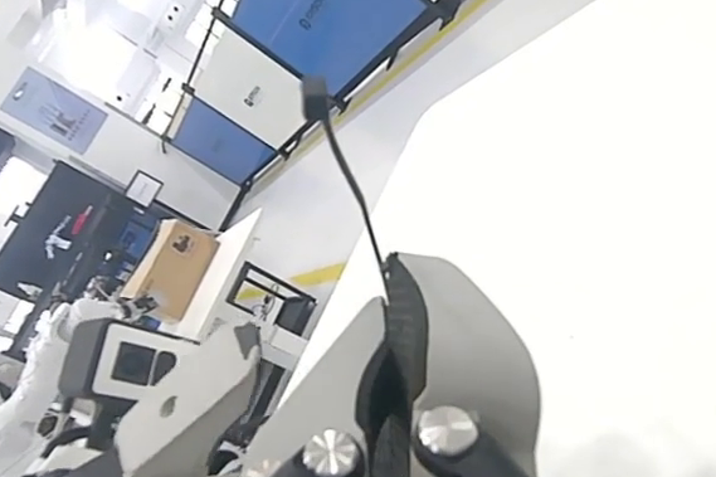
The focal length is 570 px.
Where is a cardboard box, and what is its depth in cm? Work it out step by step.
Location: (175, 263)
Edges: (154, 300), (192, 227)
Apparent span = sqrt((192 - 154)**2 + (300 - 227)**2) = 82 px
True span ~ 28.0 cm
Distance = focal length * true span / apparent span = 570 * 28.0 / 82 = 194.6 cm
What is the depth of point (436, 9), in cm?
290.3
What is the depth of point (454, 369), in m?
0.101
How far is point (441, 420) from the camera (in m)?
0.089
